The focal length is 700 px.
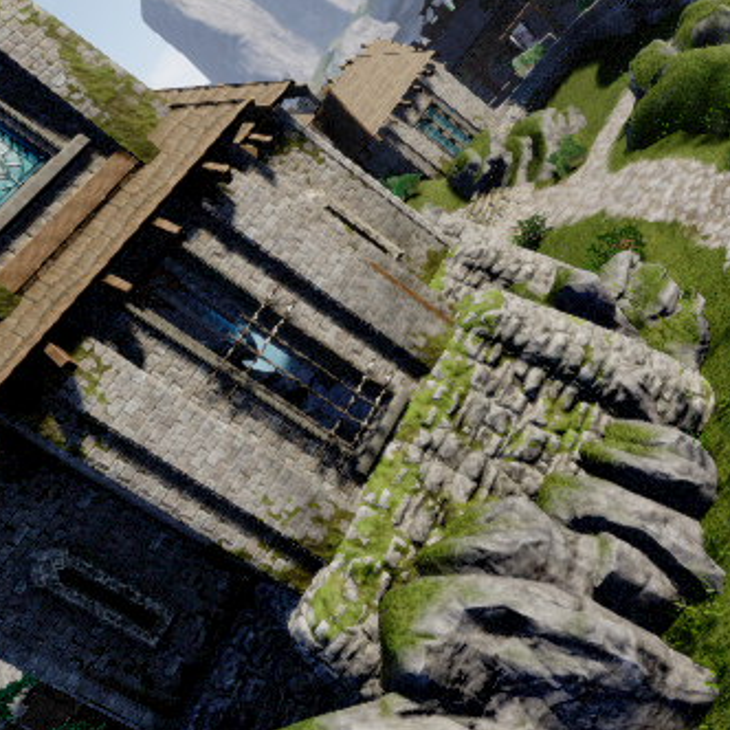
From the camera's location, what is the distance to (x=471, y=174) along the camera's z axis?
31.8m

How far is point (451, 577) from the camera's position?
1129 centimetres

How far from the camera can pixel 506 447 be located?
1318cm

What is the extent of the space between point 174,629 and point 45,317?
21.6ft

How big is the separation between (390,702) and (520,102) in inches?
1437

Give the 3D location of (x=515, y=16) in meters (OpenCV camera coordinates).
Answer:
(12.80, -29.61, 55.44)

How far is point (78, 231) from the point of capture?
11.7 metres

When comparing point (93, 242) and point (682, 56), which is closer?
point (93, 242)

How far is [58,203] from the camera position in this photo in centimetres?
1167

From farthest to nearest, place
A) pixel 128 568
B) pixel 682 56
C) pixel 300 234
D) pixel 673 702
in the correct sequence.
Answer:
pixel 682 56 > pixel 128 568 > pixel 300 234 > pixel 673 702

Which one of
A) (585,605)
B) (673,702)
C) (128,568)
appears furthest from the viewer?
(128,568)

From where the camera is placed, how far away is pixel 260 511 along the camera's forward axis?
11.9 metres

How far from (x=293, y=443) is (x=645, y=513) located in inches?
242

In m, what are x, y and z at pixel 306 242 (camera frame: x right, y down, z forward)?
(-1.03, -2.30, 12.91)

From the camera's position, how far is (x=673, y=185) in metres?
19.3

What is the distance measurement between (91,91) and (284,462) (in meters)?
7.29

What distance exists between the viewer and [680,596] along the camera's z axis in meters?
11.9

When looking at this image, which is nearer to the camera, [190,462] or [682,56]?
[190,462]

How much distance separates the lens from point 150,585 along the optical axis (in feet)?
46.5

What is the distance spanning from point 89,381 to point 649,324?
11.9m

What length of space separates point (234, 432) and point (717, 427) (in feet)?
29.9

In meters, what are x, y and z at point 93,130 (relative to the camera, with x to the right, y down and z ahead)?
(-4.57, -4.04, 12.01)
